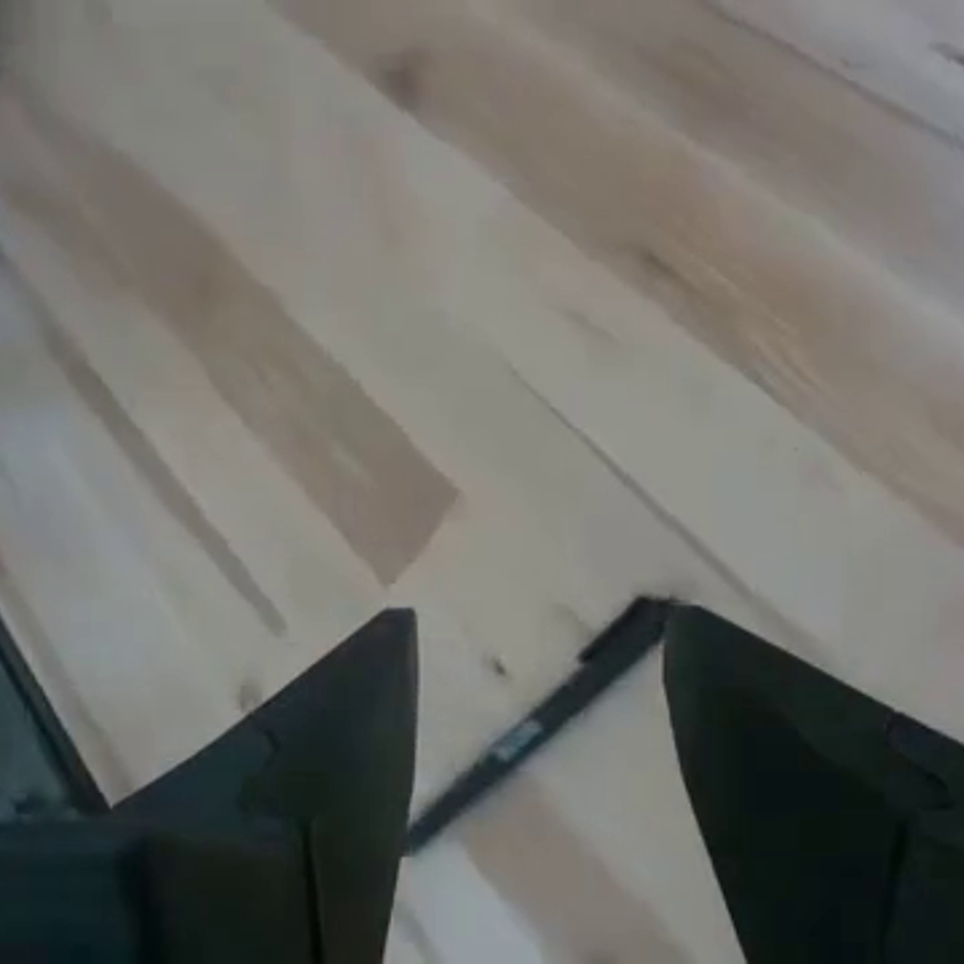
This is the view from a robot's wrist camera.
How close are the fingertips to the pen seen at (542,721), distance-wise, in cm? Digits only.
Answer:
17.6
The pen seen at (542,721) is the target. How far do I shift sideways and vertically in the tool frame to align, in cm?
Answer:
1.5 right, 11.1 down
